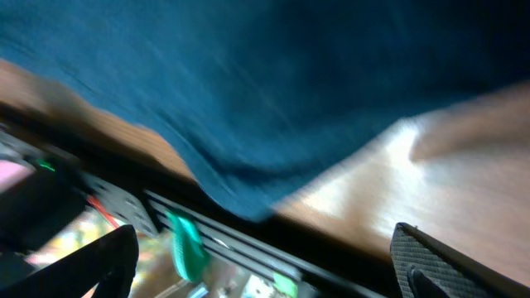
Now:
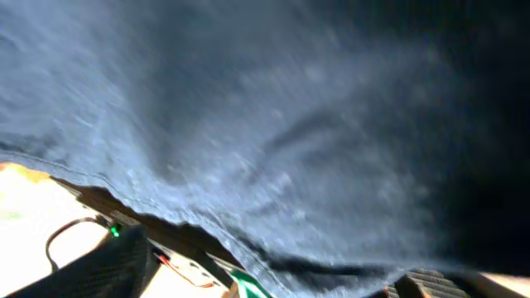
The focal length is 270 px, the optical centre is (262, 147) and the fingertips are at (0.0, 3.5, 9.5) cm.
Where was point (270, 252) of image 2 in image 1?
[222, 162]
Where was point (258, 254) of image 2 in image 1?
[211, 163]
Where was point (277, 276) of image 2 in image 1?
[225, 179]
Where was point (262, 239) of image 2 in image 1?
[217, 147]
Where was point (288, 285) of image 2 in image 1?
[234, 189]
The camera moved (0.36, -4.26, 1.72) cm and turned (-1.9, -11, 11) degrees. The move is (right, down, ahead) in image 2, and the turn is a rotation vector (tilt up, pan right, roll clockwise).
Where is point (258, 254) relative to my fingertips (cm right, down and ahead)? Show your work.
Same point in image 1: (211, 163)
Lens distortion: small
With the camera's turn undone = (211, 163) rotated by (1.9, 11, -11) degrees = (266, 158)
Shift in y = 158 − 254 = -96 px
Pixels from centre = 158 − 147 = 11 px
Depth = (focal length × move down − pixels from centre × move ahead) / shift = (270 × (-4.26) − 11 × 1.72) / (-96) = (-1150.2 − 18.92) / (-96) = -1169.12 / (-96) = 12.2 cm
Right of the camera = (x − centre x) × depth / focal length = (258 − 262) × 12.2 / 270 = -0.2 cm
Down from the camera = (y − centre y) × depth / focal length = (254 − 147) × 12.2 / 270 = 4.8 cm
Offset = (right, down, depth) − fingertips = (-0.2, 4.8, 12.2) − (0.0, 3.5, 9.5) = (-0.2, 1.3, 2.7) cm
Between the fingers? no
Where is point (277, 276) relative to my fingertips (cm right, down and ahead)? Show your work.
Same point in image 1: (225, 179)
Lens distortion: small
With the camera's turn undone = (225, 179) rotated by (1.9, 11, -11) degrees = (283, 171)
Shift in y = 171 − 276 = -105 px
Pixels from centre = 171 − 147 = 24 px
Depth = (focal length × move down − pixels from centre × move ahead) / shift = (270 × (-4.26) − 24 × 1.72) / (-105) = (-1150.2 − 41.28) / (-105) = -1191.48 / (-105) = 11.3 cm
Right of the camera = (x − centre x) × depth / focal length = (277 − 262) × 11.3 / 270 = 0.6 cm
Down from the camera = (y − centre y) × depth / focal length = (276 − 147) × 11.3 / 270 = 5.4 cm
Offset = (right, down, depth) − fingertips = (0.6, 5.4, 11.3) − (0.0, 3.5, 9.5) = (0.6, 1.9, 1.8) cm
Between the fingers? no
